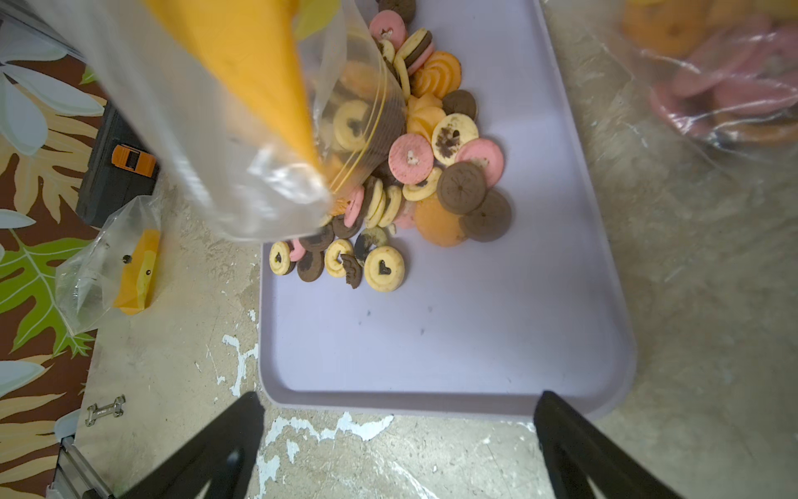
Prompt: How far ahead of the fingertips, in the direction they point, is the lavender tray near x=431, y=337?
Options: 3.0 in | 0.7 in | 1.4 in | 6.3 in
Response: 3.0 in

Prompt: Can you see if the lavender tray near x=431, y=337 is left of the fingertips?
Options: Yes | No
Response: No

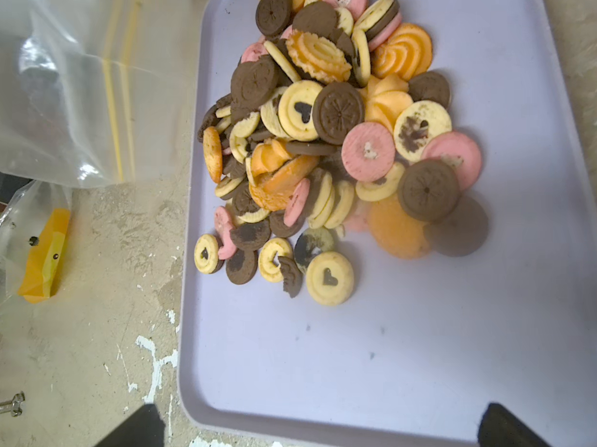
Prompt: How far ahead of the fingertips, in the direction they point, is the cookies?
Options: 8.0 in | 3.1 in | 5.0 in | 1.9 in
Response: 5.0 in

Prompt: Can you see if the lavender tray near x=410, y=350 is left of the fingertips?
Options: No | Yes
Response: No

